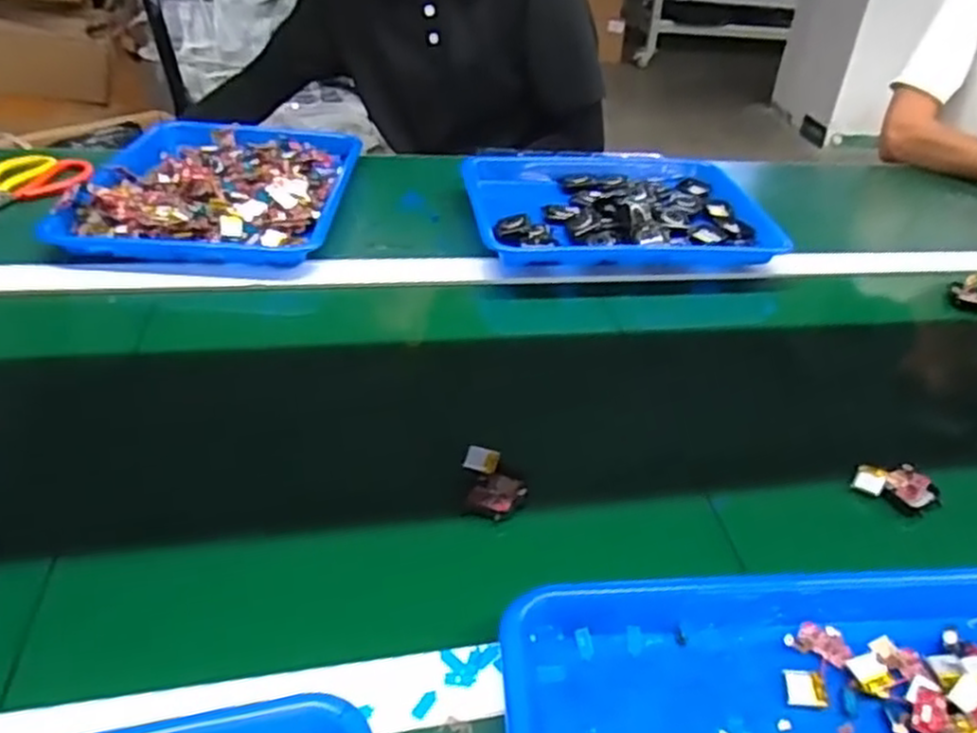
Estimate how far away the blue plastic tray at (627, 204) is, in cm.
85.6
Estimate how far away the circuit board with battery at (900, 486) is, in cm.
56.6
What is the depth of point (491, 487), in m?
0.509
